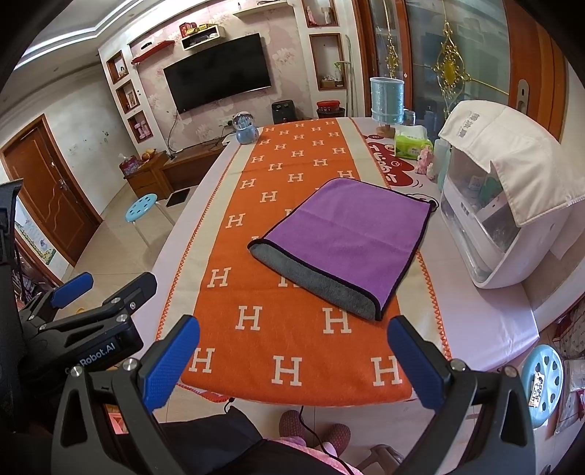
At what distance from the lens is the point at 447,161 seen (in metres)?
0.440

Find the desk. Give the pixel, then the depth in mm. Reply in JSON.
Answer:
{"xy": [475, 322], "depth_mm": 282}

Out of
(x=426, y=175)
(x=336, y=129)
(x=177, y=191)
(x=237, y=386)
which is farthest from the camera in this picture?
(x=177, y=191)

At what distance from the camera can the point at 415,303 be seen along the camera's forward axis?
336 millimetres

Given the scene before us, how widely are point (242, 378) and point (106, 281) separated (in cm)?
222.3

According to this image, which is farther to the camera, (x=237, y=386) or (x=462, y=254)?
(x=462, y=254)

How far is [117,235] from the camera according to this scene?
210.8 centimetres

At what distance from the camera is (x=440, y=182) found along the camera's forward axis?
0.496m

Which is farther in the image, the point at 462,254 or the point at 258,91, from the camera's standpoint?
the point at 258,91

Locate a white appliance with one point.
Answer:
[490,234]

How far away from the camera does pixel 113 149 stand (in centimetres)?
244.5

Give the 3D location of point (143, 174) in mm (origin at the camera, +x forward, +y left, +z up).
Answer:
(2066, 1744, 890)

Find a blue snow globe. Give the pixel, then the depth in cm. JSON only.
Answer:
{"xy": [246, 129], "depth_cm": 88.1}

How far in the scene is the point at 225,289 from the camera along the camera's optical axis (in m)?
0.422

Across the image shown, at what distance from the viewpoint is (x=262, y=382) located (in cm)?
29.5

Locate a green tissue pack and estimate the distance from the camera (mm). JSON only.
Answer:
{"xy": [411, 145], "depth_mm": 604}

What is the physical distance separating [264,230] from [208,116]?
7.628 ft

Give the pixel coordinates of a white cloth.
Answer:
(512,154)

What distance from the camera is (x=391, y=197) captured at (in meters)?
0.512

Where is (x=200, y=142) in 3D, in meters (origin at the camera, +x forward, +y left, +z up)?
(2.312, 1.129, 1.320)

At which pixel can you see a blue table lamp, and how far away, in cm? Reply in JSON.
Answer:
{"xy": [387, 101], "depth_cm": 64.8}

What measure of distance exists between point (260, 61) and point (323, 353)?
7.885ft

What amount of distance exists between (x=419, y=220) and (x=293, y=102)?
1992 millimetres
